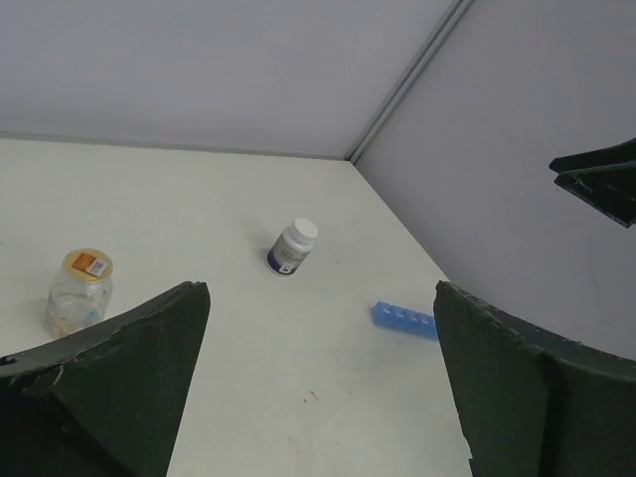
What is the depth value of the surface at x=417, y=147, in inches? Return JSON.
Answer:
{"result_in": 36.5}
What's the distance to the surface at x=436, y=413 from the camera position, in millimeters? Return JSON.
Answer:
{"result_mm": 568}
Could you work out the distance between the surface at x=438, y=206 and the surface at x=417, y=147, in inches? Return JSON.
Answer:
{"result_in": 5.9}
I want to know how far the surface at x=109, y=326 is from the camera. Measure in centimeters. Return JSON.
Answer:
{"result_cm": 9.6}
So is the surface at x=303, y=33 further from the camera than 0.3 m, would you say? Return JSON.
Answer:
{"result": true}
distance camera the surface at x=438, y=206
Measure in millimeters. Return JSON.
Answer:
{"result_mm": 909}
